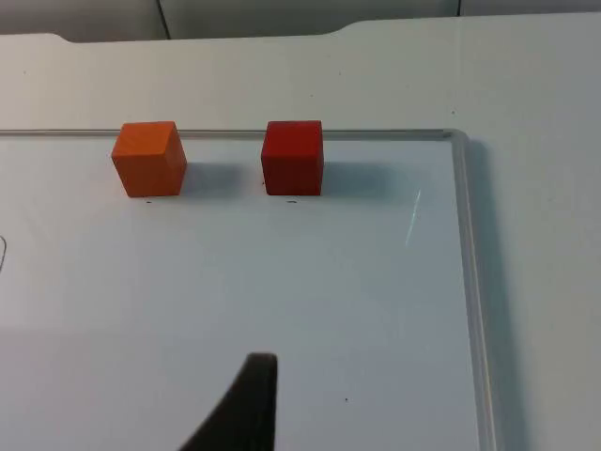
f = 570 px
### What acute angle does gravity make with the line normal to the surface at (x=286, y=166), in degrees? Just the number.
90

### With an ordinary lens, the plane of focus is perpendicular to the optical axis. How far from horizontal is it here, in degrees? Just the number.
43

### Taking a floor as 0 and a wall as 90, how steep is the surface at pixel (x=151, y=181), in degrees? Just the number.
88

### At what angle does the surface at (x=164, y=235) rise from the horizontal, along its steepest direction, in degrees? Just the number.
0

